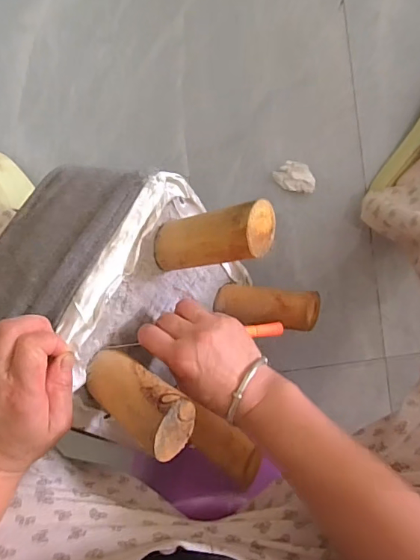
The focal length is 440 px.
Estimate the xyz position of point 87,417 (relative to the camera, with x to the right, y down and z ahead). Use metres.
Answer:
(-0.113, 0.126, 0.399)

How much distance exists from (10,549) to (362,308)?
54.3cm

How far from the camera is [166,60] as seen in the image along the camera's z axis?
63.4cm

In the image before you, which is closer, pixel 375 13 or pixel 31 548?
pixel 31 548

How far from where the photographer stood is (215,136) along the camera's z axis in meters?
0.641

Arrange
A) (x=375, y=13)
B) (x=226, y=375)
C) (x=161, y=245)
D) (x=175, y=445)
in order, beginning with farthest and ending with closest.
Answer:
(x=375, y=13)
(x=161, y=245)
(x=226, y=375)
(x=175, y=445)

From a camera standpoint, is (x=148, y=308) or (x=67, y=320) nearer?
(x=67, y=320)

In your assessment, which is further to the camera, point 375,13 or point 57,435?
point 375,13

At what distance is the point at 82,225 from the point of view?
401 millimetres

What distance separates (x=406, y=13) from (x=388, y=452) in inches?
23.04

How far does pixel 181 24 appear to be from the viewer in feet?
2.037

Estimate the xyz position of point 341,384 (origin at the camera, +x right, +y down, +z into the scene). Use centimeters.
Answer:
(21.3, 16.8, 70.2)

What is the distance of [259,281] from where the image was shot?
663 millimetres

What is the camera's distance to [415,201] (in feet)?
1.802

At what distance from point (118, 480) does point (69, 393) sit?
0.153m

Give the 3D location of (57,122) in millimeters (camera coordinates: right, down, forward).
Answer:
(-231, -239, 662)

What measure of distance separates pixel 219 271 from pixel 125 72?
35.0 cm

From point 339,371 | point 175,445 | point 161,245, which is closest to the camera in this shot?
point 175,445

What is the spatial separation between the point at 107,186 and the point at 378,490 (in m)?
0.345

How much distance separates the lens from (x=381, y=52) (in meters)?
0.608

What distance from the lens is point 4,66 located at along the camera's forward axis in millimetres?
653

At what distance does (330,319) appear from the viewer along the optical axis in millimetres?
680

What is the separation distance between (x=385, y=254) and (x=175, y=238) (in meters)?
0.391
